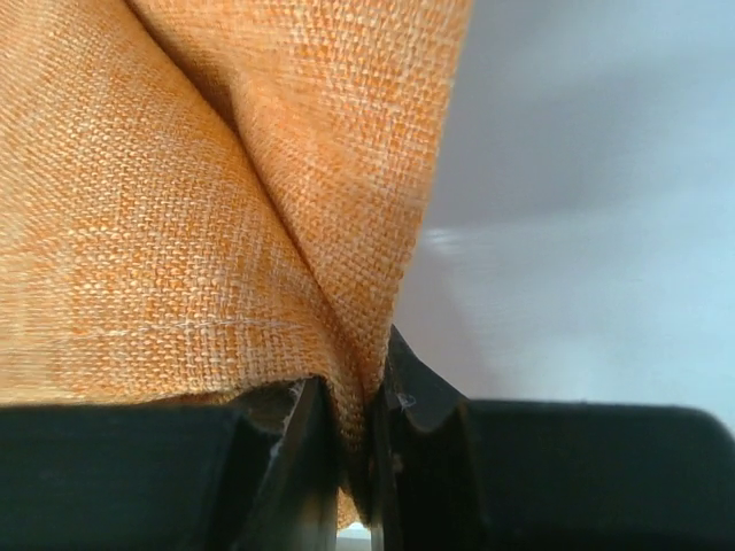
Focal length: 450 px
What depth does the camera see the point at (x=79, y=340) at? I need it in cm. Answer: 9.4 centimetres, roughly.
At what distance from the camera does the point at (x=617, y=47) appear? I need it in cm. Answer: Estimated at 15.5 centimetres.
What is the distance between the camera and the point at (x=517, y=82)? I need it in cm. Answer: 16.3 centimetres.
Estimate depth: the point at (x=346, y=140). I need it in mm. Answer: It's 97 millimetres away.
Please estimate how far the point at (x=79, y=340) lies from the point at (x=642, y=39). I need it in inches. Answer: Close to 7.5 inches.
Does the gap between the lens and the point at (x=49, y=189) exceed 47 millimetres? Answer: Yes.
